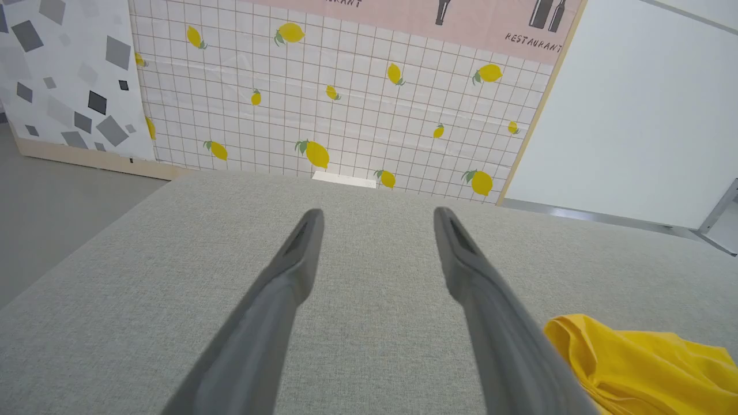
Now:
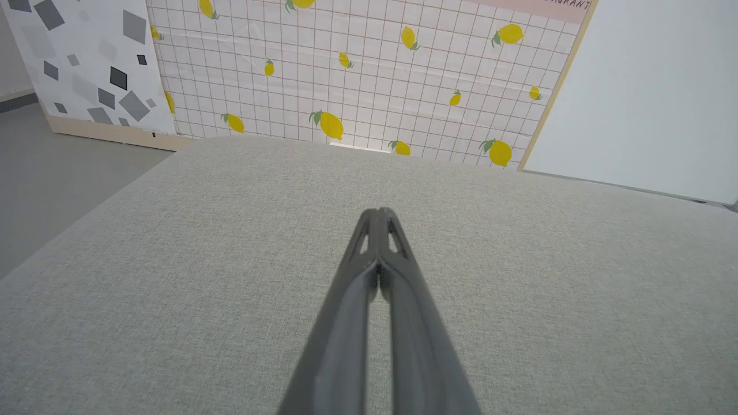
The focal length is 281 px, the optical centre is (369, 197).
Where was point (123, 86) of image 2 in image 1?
[102, 111]
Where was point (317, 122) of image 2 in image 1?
[303, 151]
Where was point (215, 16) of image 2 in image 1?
[203, 46]
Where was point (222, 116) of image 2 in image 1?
[205, 143]
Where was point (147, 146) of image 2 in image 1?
[123, 172]
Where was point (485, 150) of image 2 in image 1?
[467, 180]
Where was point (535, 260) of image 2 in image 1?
[530, 306]
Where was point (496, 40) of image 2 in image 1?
[476, 78]
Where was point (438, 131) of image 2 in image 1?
[422, 161]
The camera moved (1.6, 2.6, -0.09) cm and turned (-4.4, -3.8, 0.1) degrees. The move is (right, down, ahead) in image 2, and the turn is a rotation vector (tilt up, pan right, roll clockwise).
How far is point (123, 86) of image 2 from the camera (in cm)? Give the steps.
Same point in image 1: (102, 111)
Lens distortion: too large to triangulate
Depth ≈ 94.4 cm
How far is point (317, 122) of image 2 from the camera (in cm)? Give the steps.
Same point in image 1: (303, 151)
Lens distortion: small
Corrected for the turn = (303, 151) rotated by (4.4, 3.8, -0.1) degrees = (321, 129)
Parallax in y = 129 − 122 = 7 px, too small to triangulate
Depth ≈ 96.1 cm
